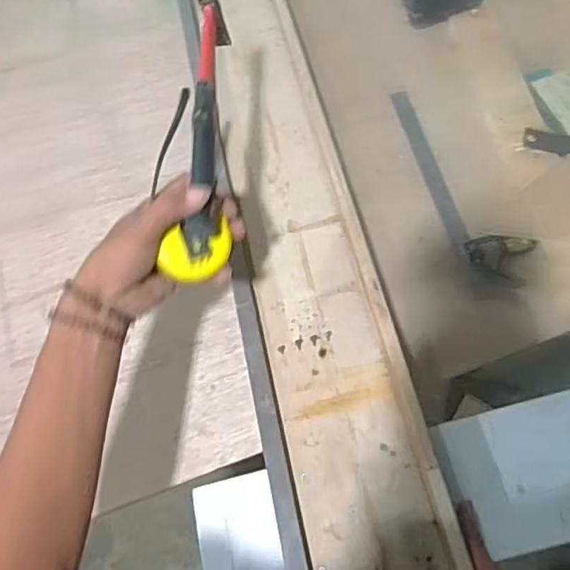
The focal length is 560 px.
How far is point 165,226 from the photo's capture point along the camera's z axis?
1.389 ft

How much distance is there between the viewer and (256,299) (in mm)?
618

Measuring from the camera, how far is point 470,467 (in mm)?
558

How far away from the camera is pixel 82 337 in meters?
0.433

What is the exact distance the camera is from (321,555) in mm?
526

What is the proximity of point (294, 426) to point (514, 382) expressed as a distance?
1.146 m

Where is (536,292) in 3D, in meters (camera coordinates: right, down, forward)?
(0.315, 0.007, 0.702)

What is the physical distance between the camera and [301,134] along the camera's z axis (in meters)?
0.695

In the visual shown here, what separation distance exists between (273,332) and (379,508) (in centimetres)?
19.2

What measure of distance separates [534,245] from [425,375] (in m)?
0.223

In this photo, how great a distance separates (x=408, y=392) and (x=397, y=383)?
14 mm

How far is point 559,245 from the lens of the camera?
70.7cm

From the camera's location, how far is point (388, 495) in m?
0.536

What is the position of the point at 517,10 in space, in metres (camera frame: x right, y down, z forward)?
(0.390, -0.460, 0.884)

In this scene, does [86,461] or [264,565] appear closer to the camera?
[86,461]

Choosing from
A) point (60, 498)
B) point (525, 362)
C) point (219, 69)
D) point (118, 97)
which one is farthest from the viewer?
point (525, 362)

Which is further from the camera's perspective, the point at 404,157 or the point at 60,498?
the point at 404,157

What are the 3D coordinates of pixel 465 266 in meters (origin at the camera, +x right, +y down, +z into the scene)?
(0.232, -0.026, 0.717)

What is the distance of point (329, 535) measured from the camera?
53.1 cm

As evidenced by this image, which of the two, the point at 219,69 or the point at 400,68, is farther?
the point at 400,68

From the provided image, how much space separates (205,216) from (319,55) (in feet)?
1.738

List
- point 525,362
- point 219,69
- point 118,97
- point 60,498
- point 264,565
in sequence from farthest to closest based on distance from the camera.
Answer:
point 525,362, point 118,97, point 219,69, point 264,565, point 60,498

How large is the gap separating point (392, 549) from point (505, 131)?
54.9 centimetres
